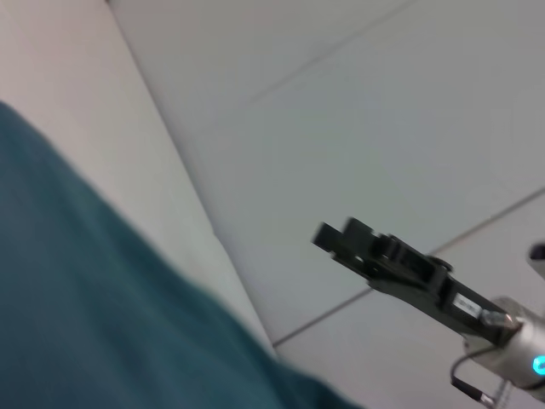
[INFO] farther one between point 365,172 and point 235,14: point 235,14
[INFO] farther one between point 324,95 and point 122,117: point 324,95
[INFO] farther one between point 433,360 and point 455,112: point 455,112
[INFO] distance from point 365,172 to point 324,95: 15.2 centimetres
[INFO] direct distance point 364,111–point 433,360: 37.4 centimetres
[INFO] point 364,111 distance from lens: 80.0 centimetres
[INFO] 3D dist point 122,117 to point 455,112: 46.7 centimetres
